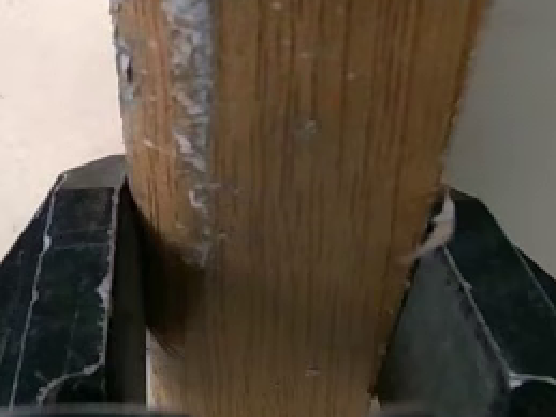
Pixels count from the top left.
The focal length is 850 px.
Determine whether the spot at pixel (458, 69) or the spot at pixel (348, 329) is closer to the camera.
The spot at pixel (458, 69) is in front.
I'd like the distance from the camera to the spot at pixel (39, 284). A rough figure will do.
Roughly 72 millimeters from the viewpoint.
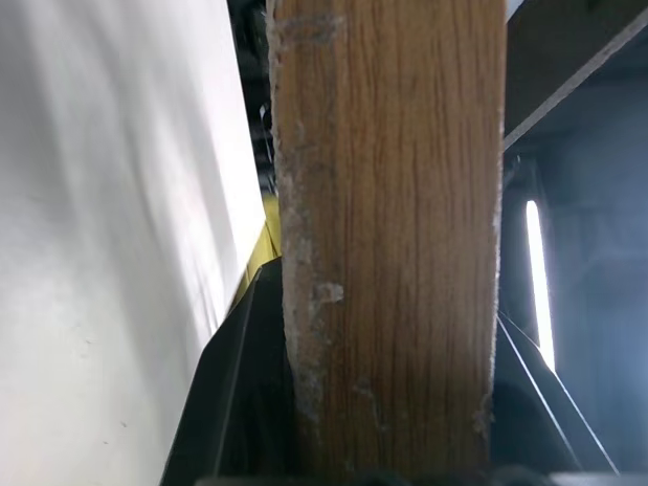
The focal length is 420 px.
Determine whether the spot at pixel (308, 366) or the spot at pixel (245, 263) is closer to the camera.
The spot at pixel (308, 366) is in front.
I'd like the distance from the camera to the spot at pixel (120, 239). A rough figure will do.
Roughly 240 millimeters from the viewpoint.
